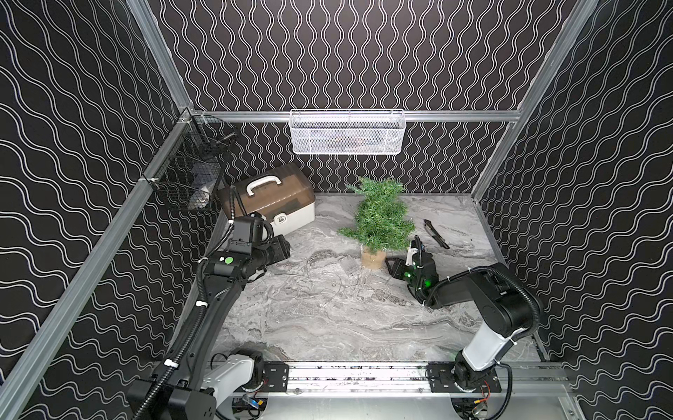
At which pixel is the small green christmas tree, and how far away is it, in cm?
(382, 224), 76.1 cm
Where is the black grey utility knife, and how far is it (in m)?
(429, 229), 1.087 m
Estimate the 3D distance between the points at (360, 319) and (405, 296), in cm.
18.0
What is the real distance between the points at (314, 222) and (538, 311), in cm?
80.7
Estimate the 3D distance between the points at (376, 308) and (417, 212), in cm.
48.3
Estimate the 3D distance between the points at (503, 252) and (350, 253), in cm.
63.6
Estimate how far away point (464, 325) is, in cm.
85.6
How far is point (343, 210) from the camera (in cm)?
117.0
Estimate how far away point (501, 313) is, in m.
0.479
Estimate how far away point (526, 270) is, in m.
0.929
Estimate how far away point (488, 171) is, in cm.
113.0
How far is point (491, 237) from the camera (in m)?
1.144
